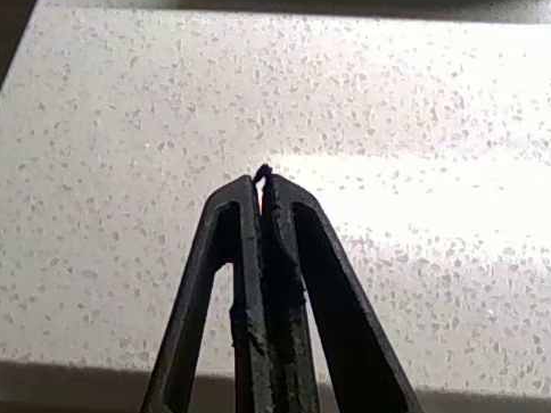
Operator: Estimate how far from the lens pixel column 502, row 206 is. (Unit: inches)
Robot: It's about 14.0 inches away.
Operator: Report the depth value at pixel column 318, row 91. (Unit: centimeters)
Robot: About 40.8 centimeters.
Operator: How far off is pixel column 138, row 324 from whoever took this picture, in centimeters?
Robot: Pixel column 138, row 324 sits about 31.2 centimeters away.
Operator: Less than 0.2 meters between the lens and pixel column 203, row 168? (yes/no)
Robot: No.
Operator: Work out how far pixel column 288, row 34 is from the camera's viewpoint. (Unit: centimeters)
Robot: 43.9 centimeters or so.
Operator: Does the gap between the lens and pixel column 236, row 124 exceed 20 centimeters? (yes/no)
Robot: Yes.
